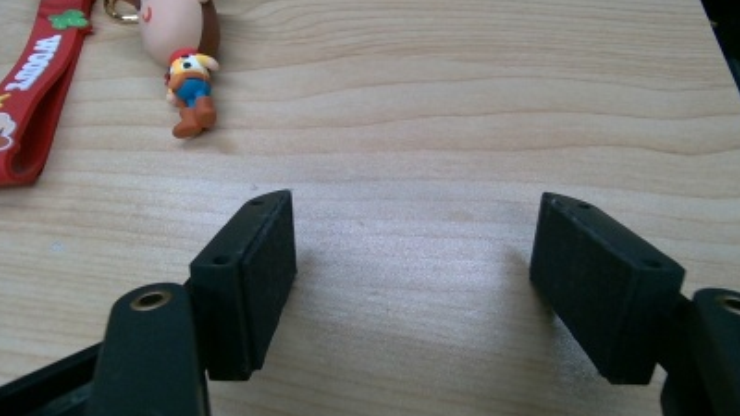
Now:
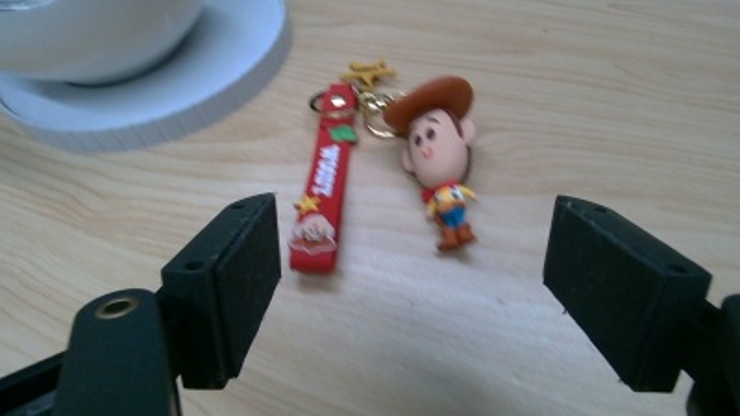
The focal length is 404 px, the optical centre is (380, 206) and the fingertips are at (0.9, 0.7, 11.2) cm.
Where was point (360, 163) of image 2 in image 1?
[96, 54]
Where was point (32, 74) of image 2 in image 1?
out of view
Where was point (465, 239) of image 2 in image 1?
[206, 117]
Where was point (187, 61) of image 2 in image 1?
out of view
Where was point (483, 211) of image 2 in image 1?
[245, 89]
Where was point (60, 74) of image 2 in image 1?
out of view
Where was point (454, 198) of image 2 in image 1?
[185, 68]
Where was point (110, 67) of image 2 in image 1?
out of view
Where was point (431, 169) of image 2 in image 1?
[154, 34]
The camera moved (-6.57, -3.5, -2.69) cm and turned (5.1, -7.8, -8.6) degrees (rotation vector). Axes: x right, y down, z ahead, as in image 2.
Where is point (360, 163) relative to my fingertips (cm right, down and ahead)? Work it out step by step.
Same point in image 1: (96, 54)
Lens distortion: small
With the camera's turn undone = (96, 54) rotated by (-5.1, 7.8, 8.6) degrees = (198, 71)
Parallax in x = 198 - 360 = -162 px
Pixels from centre = 198 - 380 = -182 px
Depth = (focal length * move right - pixels from centre * move ahead) / parallax = (404 * (-6.57) - (-182) * (-2.69)) / (-162) = (-2654.28 - 489.58) / (-162) = -3143.86 / (-162) = 19.4 cm
Right of the camera = (x - centre x) * depth / focal length = (360 - 380) * 19.4 / 404 = -1.0 cm
Down from the camera = (y - centre y) * depth / focal length = (163 - 206) * 19.4 / 404 = -2.1 cm
Offset = (right, down, depth) - fingertips = (-1.0, -2.1, 19.4) - (0.9, 0.7, 11.2) = (-1.9, -2.8, 8.2) cm
Between the fingers? no
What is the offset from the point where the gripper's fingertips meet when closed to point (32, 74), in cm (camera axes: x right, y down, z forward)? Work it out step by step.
Same point in image 1: out of view, so can't triangulate
Depth ~ 18.0 cm
Right of the camera ~ -15.7 cm
Down from the camera ~ -6.0 cm
Offset = (right, down, depth) - fingertips = (-15.7, -6.0, 18.0) - (0.9, 0.7, 11.2) = (-16.6, -6.7, 6.8) cm
Between the fingers? no
